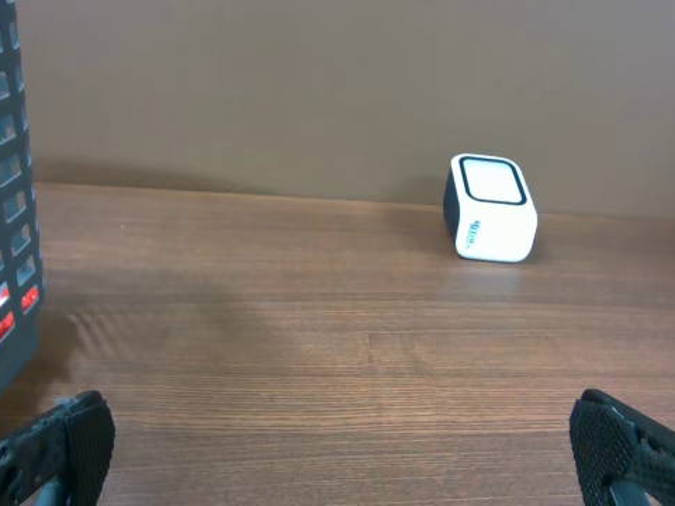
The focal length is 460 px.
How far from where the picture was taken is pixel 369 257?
1.646ft

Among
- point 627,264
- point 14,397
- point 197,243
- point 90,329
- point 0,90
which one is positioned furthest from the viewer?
point 627,264

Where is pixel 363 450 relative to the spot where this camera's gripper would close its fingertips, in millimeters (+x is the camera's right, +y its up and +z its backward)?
(16, -92, -195)

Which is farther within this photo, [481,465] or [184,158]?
[184,158]

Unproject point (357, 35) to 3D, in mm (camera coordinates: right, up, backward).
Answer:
(25, 257, -539)

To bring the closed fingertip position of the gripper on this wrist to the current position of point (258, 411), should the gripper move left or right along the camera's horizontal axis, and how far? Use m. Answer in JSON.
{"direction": "left", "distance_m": 0.055}

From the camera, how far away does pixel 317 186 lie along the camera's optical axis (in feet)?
2.072

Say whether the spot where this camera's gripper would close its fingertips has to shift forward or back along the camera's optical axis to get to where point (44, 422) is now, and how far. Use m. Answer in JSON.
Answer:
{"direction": "back", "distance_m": 0.018}

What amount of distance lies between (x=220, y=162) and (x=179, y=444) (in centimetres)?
40.5

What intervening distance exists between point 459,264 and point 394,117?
0.217 metres

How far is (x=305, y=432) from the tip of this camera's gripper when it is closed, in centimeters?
22.0

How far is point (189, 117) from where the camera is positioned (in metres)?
0.572

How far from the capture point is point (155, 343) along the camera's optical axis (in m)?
0.356

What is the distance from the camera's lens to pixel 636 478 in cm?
7.4

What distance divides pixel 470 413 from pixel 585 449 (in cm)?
25.1

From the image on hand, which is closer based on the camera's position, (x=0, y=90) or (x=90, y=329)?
(x=0, y=90)

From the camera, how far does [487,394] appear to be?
0.341 metres

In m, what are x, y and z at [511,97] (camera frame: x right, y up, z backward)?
(0.228, 0.204, -0.591)

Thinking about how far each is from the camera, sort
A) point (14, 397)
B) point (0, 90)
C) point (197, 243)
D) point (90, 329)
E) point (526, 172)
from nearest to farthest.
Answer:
1. point (0, 90)
2. point (14, 397)
3. point (90, 329)
4. point (197, 243)
5. point (526, 172)

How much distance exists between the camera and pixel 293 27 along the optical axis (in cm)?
52.8

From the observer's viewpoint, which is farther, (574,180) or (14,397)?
(574,180)

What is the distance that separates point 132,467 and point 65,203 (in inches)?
15.46

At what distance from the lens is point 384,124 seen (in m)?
0.596

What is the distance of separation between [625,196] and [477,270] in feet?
1.144

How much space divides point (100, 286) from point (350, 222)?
0.289 meters

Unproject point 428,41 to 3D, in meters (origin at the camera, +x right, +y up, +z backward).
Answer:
(0.110, 0.256, -0.548)

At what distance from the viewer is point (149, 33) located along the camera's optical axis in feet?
1.708
